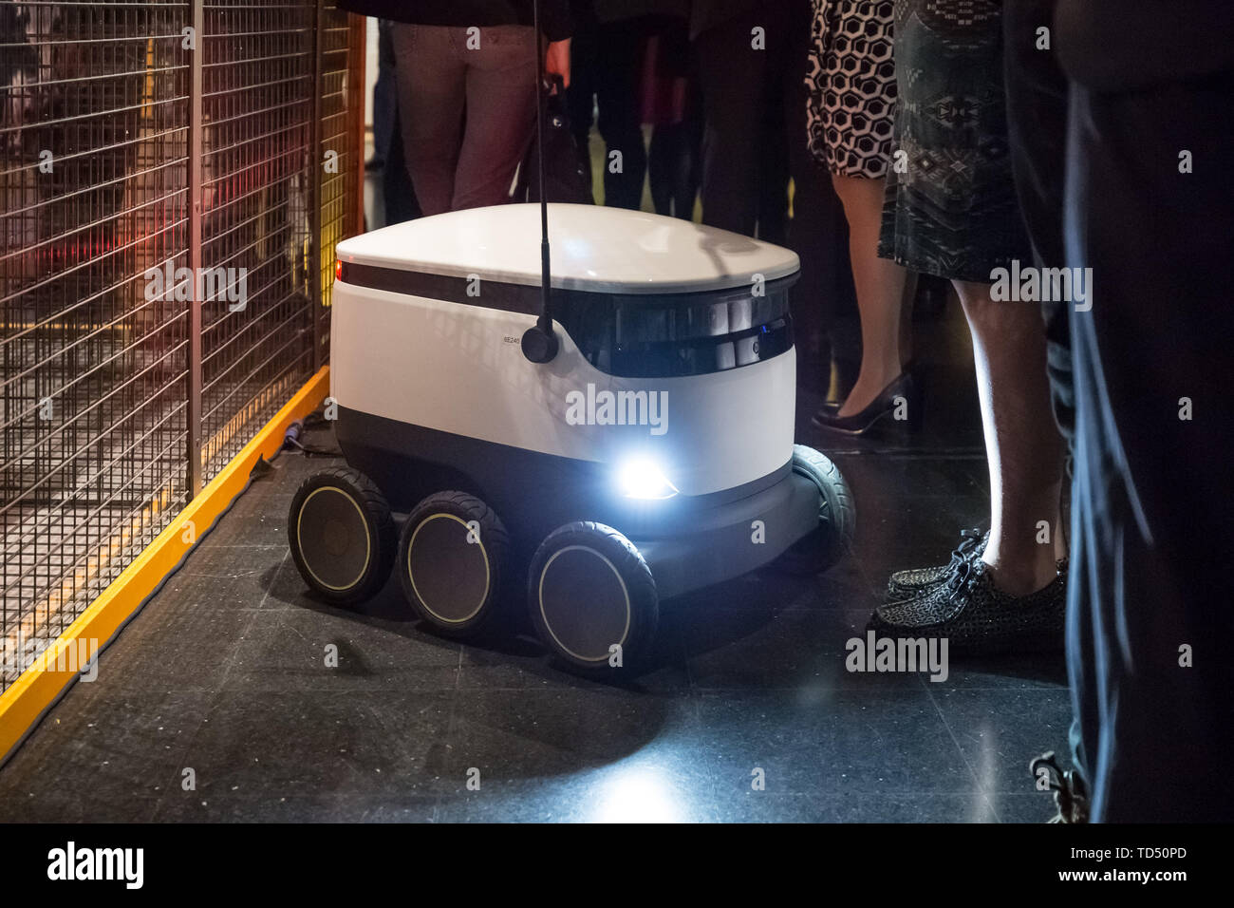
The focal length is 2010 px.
1. What is the maximum extent of the robot lid? Write numbers in words.
two feet
2. How much is the distance from the handbag at (555, 157) to the patterned flat shoe at (978, 613)? Write numbers in words.
four feet
3. What's the distance from my viewpoint to the robot lid? Write numbers in words.
nine feet
4. Is the black wheel tire at (592, 598) more than 0.3 feet in width? True or false?
true
